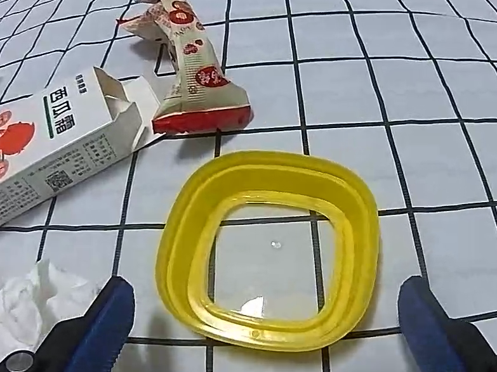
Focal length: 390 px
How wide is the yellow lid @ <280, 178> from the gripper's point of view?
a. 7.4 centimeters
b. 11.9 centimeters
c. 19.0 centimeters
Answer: a
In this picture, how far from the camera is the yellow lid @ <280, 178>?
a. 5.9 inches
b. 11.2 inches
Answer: a
